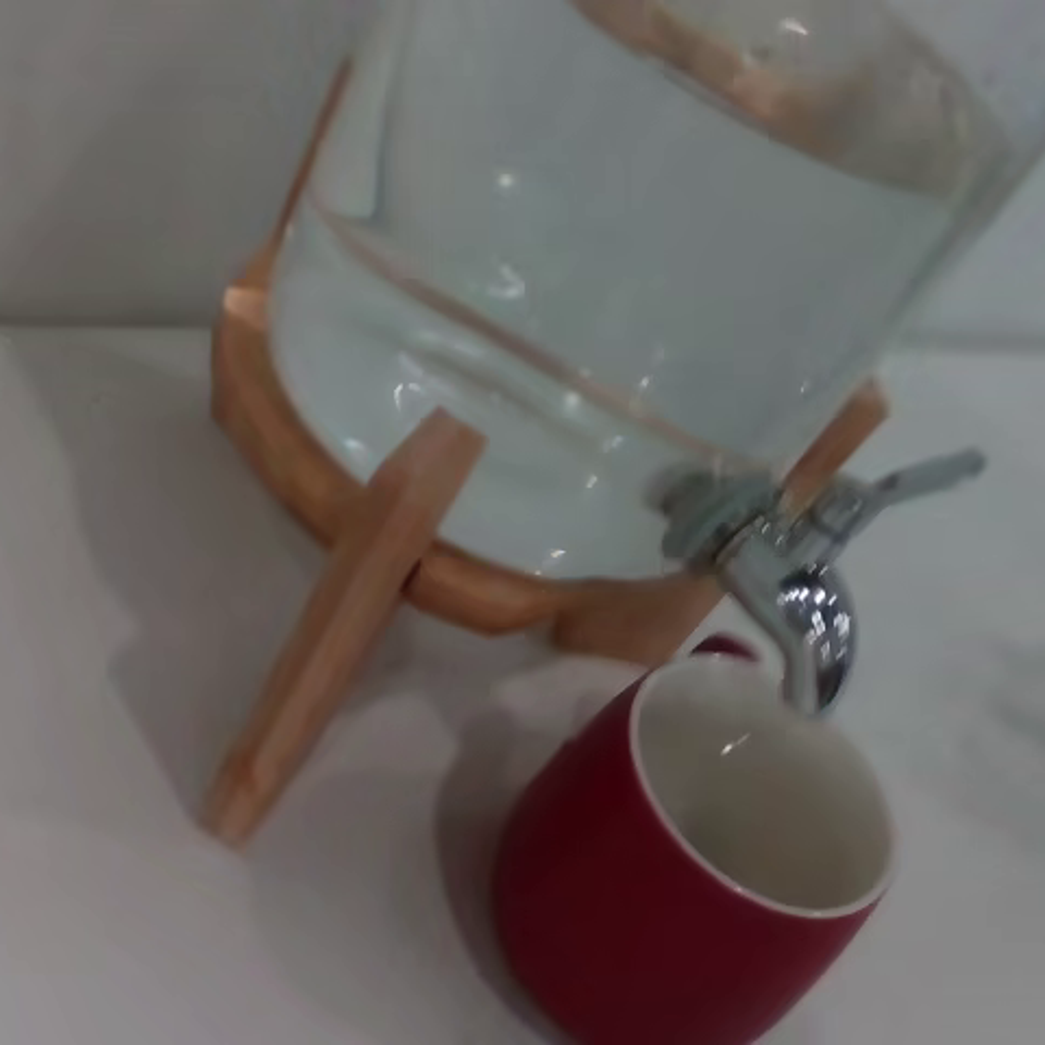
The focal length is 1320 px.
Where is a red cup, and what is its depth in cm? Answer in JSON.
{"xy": [695, 858], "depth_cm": 31.6}
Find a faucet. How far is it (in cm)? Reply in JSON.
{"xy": [739, 532], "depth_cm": 35.9}
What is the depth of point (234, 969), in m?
0.336
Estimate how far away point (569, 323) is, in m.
0.296
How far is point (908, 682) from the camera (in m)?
0.541
